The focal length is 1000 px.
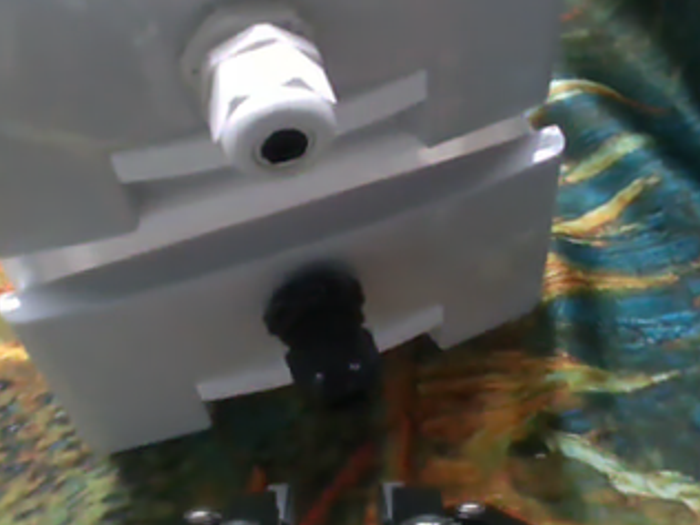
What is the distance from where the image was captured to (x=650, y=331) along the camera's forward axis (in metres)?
0.374

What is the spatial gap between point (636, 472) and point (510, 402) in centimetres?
4.8

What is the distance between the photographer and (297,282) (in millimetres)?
295

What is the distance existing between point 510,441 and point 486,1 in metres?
0.162

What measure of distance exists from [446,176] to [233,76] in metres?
0.103

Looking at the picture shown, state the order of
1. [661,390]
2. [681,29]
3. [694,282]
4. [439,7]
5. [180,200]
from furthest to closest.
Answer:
1. [681,29]
2. [694,282]
3. [661,390]
4. [180,200]
5. [439,7]

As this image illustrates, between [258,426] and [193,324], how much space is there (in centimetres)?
7.1

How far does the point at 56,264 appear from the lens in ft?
0.920

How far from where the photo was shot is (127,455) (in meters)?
0.352

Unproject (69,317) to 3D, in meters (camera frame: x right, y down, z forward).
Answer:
(-0.080, 0.016, 0.282)

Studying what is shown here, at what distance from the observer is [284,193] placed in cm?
28.8

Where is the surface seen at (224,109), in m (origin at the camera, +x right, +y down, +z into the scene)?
(-0.028, -0.032, 0.213)

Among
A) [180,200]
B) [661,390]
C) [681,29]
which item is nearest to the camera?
[180,200]

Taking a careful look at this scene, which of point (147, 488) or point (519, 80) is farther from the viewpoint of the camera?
point (147, 488)

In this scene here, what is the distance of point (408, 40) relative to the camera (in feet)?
0.835

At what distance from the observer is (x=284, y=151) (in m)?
0.223

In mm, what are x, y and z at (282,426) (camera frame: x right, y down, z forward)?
(-26, 59, 356)

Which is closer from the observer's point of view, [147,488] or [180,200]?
[180,200]

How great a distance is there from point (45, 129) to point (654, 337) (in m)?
0.235

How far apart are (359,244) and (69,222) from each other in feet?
0.274

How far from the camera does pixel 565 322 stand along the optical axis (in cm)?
37.7

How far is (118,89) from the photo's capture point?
0.766ft
